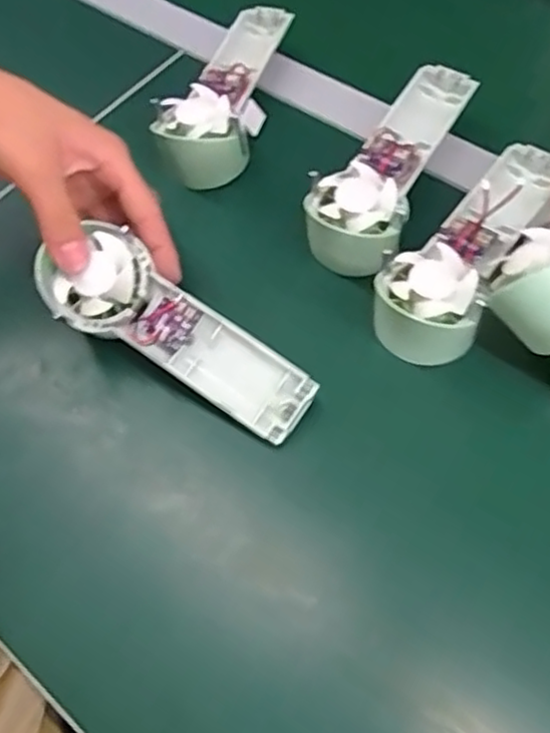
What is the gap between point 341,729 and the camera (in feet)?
2.388

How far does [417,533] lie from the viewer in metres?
0.747

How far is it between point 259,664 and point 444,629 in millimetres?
198

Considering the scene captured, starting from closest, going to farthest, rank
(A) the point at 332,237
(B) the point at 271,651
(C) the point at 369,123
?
(A) the point at 332,237 < (C) the point at 369,123 < (B) the point at 271,651

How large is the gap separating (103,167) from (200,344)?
0.118 metres

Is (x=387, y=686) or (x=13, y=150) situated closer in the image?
(x=13, y=150)

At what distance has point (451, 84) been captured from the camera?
497 millimetres

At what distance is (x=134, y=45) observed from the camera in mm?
603

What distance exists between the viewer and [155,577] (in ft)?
2.659

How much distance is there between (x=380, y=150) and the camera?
1.523ft

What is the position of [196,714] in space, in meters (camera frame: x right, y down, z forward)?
(-0.081, 0.357, 0.756)

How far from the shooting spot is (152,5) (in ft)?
2.016

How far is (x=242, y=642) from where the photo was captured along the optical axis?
0.783 metres

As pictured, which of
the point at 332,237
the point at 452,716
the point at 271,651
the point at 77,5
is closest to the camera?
the point at 332,237

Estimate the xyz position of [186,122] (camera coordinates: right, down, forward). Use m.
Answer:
(-0.062, -0.170, 0.481)

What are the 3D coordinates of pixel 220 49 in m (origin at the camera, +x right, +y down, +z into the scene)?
(-0.046, -0.265, 0.571)

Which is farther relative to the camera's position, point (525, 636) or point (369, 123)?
point (525, 636)

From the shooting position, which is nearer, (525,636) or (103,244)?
(103,244)

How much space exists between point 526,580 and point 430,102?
45.7 cm

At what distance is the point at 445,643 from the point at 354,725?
4.77 inches

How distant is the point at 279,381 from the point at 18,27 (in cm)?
45.3

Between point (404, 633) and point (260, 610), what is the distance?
0.517ft

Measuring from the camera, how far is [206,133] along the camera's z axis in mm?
475
